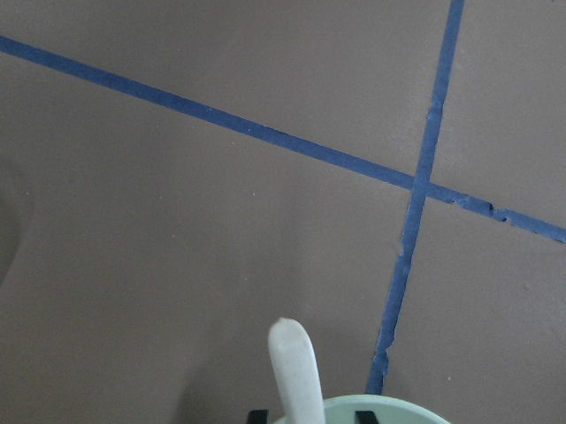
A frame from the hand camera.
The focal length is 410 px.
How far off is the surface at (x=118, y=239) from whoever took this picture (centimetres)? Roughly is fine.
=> About 23 centimeters.
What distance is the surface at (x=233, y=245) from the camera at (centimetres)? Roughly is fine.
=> About 24 centimeters.
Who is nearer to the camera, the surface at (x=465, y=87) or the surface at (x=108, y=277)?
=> The surface at (x=108, y=277).
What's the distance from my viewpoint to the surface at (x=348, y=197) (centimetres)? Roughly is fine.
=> About 25 centimeters.
